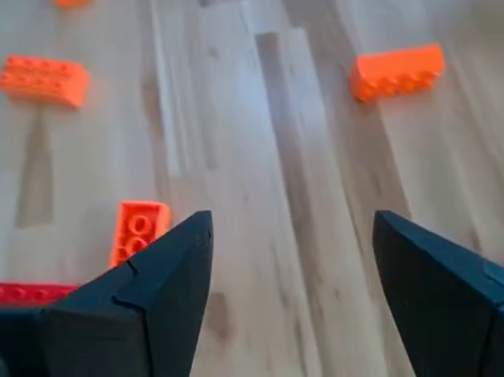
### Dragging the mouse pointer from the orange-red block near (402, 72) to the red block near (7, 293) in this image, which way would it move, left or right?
left

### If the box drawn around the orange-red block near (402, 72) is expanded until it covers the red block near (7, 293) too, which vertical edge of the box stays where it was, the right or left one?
right

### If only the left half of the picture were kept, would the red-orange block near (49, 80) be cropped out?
no

